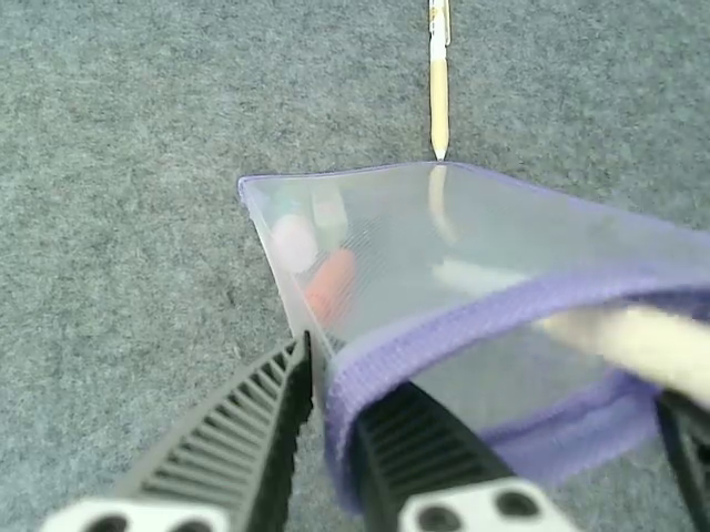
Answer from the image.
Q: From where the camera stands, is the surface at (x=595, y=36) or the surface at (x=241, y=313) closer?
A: surface at (x=241, y=313)
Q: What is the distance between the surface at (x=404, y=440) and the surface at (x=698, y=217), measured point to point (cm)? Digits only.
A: 32.3
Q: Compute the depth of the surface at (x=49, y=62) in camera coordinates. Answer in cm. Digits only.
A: 29.4
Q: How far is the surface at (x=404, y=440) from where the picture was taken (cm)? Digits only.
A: 9.3
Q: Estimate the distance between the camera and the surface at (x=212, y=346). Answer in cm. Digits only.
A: 26.5
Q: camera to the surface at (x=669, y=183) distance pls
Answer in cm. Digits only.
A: 33.0
